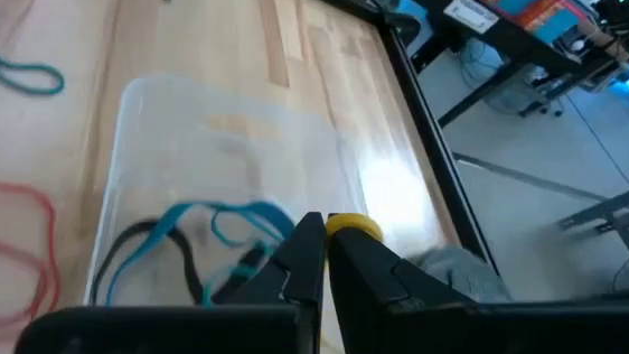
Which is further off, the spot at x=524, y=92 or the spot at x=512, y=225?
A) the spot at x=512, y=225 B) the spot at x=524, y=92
B) the spot at x=524, y=92
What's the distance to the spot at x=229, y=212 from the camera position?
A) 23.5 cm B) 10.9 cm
A) 23.5 cm
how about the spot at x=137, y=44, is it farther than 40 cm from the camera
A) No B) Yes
A) No
